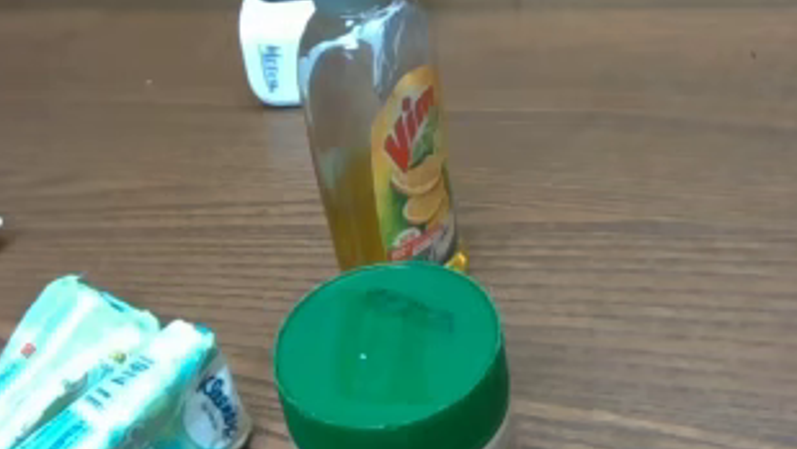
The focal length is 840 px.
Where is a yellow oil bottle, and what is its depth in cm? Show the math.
Pixel: (380, 99)
Edges: (306, 110), (441, 90)
Apparent span = sqrt((441 - 306)^2 + (110 - 90)^2) = 136 px
Actual span: about 5.1 cm
Distance = focal length * actual span / apparent span = 840 * 5.1 / 136 = 31.5 cm
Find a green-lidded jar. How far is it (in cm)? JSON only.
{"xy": [398, 429], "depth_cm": 20.9}
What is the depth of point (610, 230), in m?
0.394
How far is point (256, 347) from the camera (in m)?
0.360
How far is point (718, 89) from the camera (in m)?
0.494
